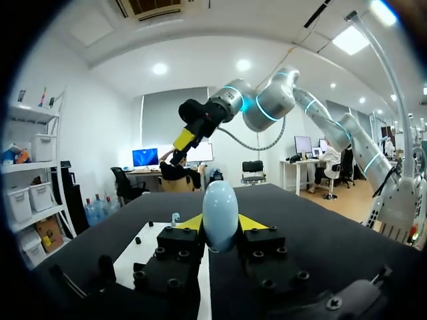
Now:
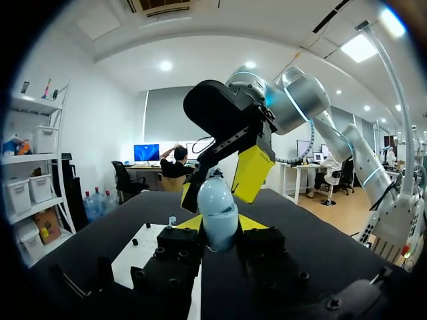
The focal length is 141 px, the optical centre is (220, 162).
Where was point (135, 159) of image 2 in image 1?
[134, 164]
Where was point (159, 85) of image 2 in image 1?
[155, 89]
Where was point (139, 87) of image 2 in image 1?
[134, 92]
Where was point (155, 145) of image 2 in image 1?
[153, 149]
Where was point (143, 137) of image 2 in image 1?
[141, 141]
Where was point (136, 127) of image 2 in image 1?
[134, 132]
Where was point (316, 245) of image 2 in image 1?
[323, 232]
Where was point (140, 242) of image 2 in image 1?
[143, 240]
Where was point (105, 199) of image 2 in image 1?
[106, 206]
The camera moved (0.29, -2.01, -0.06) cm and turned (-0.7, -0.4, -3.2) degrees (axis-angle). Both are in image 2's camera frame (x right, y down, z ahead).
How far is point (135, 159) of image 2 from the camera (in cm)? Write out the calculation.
Match in image 1: (134, 164)
Lens distortion: too large to triangulate
Estimated depth ≈ 257.4 cm
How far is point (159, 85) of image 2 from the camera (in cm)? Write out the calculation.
Match in image 1: (155, 89)
Lens distortion: too large to triangulate
Estimated depth ≈ 253.6 cm
